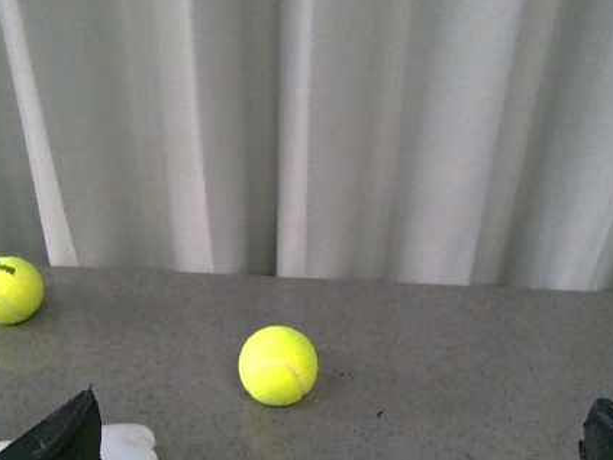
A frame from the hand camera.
the point at [491, 459] or the table @ [473, 362] in front = The point at [491, 459]
depth of the point at [591, 108] = 61.8 centimetres
camera-to-point at [481, 102] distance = 59.6 centimetres
the point at [83, 404] z-depth = 8.9 centimetres
more distant of the point at [535, 235] / the point at [287, 457] = The point at [535, 235]
the point at [122, 35] depth estimate = 60.5 centimetres
